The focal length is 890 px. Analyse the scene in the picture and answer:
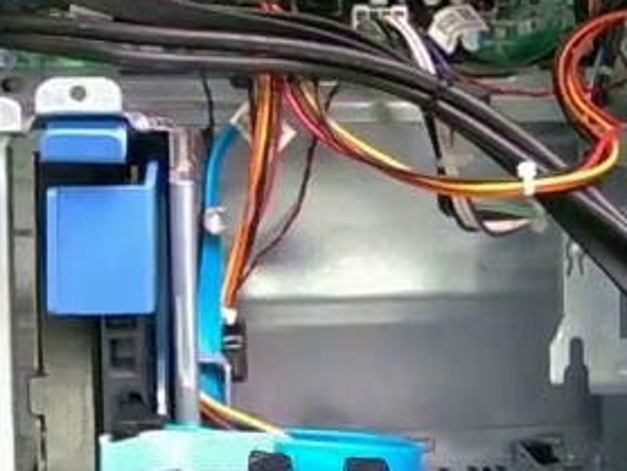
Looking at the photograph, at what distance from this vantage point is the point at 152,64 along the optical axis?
9.68 inches

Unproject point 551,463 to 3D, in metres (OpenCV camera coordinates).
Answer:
(0.090, 0.086, 0.353)

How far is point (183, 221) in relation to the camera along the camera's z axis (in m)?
0.193

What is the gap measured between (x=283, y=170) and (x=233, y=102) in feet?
0.220

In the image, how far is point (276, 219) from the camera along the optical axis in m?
0.344

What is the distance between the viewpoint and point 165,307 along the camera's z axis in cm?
19.4

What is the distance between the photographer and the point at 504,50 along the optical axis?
32.8 cm

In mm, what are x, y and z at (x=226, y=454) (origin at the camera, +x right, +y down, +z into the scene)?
(-17, 43, 181)

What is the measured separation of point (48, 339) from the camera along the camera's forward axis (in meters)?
0.187

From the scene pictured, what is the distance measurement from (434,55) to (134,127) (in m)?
0.128

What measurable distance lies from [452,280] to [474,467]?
7.0 cm

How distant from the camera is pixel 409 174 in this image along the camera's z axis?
0.822 ft

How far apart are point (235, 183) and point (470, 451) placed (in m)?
0.154

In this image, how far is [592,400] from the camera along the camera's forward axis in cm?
36.3

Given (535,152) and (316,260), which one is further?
(316,260)

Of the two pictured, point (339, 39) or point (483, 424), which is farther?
point (483, 424)

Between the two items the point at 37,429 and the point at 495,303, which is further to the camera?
the point at 495,303

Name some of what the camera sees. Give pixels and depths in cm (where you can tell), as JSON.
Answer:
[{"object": "cable", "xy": [233, 449]}, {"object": "disk", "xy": [98, 246], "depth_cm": 18.1}]
